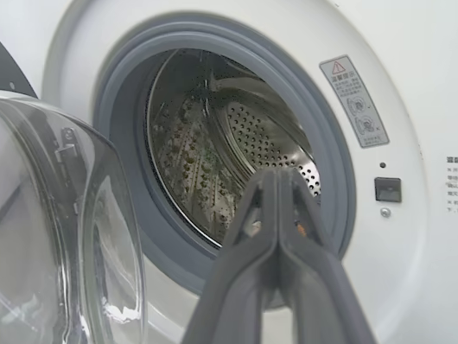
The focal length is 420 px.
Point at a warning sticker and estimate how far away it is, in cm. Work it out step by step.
Position in the image: (340, 72)
Opposite edges: (333, 58), (378, 145)
Apparent size = sqrt((378 - 333)^2 + (145 - 58)^2) = 98 px
Actual size ≈ 8.0 cm
Depth = focal length * actual size / apparent size = 420 * 8.0 / 98 = 34.3 cm
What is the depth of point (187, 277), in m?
0.509
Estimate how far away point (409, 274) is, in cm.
36.6
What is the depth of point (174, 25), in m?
0.401
